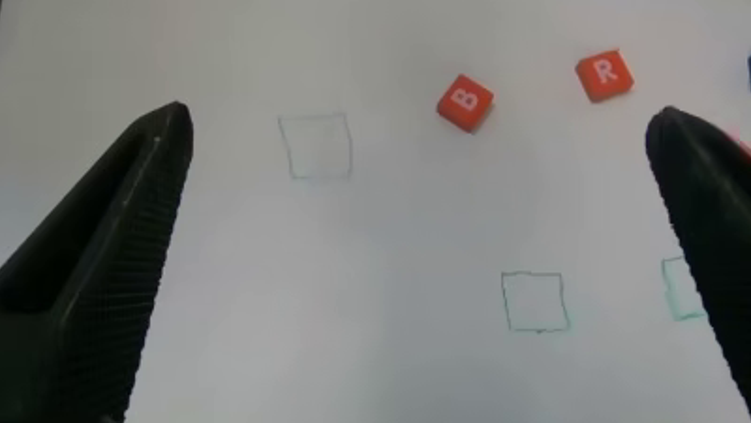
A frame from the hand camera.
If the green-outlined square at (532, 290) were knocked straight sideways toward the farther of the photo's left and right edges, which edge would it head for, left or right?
left
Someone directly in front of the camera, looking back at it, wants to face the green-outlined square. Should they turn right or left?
left
